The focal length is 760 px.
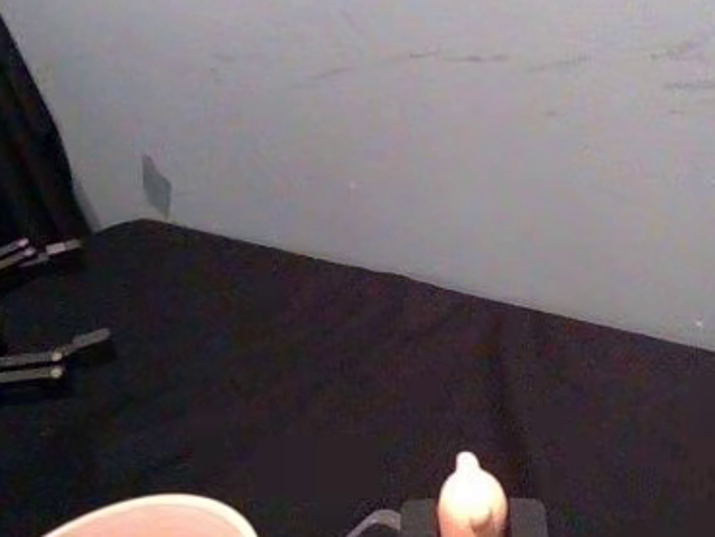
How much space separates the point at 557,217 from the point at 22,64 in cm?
73.8

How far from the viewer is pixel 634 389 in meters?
0.416

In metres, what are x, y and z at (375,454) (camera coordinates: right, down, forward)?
(0.011, 0.105, 0.430)

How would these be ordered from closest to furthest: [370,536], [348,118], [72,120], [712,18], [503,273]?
[370,536], [712,18], [503,273], [348,118], [72,120]

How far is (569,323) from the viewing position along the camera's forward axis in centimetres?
49.1

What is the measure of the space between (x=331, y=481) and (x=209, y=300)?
294mm

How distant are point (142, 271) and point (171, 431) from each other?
30.6cm

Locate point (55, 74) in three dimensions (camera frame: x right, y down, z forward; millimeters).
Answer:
(-344, -223, 913)

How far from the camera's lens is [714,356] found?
0.421 meters

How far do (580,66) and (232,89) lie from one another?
1.138 feet

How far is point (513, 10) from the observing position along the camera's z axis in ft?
1.411

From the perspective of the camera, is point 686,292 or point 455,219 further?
point 455,219

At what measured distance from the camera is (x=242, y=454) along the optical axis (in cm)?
46.3

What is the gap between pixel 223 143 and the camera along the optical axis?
0.725 metres

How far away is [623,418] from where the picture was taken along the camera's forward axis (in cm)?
39.9

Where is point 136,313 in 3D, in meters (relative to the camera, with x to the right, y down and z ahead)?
(-0.194, 0.040, 0.694)

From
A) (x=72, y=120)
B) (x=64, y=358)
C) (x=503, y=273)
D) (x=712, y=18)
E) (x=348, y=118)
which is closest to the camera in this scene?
(x=712, y=18)

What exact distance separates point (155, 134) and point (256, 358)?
1.138 ft

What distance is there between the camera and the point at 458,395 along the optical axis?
455 mm

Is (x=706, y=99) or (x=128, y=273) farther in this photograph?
(x=128, y=273)

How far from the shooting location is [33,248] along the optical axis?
0.448 metres

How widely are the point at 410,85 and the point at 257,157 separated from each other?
21.8 centimetres

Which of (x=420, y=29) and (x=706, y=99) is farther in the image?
(x=420, y=29)
